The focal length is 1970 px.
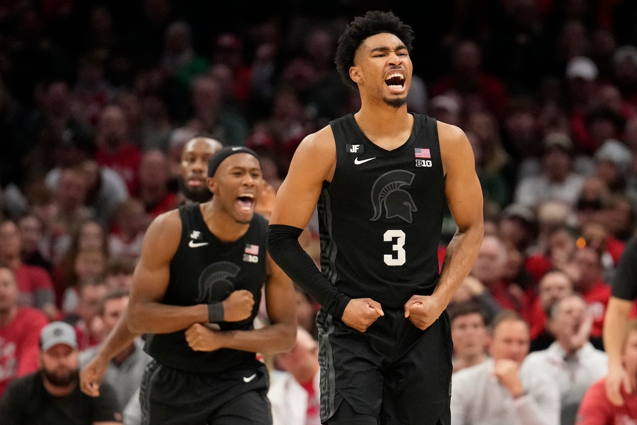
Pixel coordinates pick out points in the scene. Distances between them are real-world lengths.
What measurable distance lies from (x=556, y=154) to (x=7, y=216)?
581 cm

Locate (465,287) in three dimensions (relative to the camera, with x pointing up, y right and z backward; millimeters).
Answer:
(-592, 1158, -15484)

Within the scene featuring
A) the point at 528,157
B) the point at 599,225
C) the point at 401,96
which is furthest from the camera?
the point at 528,157

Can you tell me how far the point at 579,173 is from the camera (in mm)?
21250

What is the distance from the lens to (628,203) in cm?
1898

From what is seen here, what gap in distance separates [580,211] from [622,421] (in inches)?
294

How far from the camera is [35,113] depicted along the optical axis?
73.8ft

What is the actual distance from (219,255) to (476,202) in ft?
6.68

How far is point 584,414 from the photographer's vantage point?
1228 centimetres

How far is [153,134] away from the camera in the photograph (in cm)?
2202

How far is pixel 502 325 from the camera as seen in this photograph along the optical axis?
1379cm

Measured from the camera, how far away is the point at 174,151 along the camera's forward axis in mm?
20656

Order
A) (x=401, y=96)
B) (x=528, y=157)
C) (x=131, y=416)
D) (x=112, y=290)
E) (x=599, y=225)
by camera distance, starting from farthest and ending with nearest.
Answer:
(x=528, y=157) > (x=599, y=225) > (x=112, y=290) > (x=131, y=416) > (x=401, y=96)

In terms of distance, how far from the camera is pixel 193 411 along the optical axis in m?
9.66

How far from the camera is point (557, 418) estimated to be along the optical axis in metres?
12.9

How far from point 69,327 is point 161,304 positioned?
3.86 meters

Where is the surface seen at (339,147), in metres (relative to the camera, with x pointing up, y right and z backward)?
(0.26, 0.09, -8.05)

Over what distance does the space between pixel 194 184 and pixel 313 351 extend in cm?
249

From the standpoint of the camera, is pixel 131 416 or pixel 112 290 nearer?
pixel 131 416

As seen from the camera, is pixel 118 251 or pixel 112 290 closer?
pixel 112 290

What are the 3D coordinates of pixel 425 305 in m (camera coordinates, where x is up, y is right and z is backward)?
(-0.37, 0.42, -7.79)

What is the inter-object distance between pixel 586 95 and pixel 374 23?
589 inches

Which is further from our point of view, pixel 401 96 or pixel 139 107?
pixel 139 107
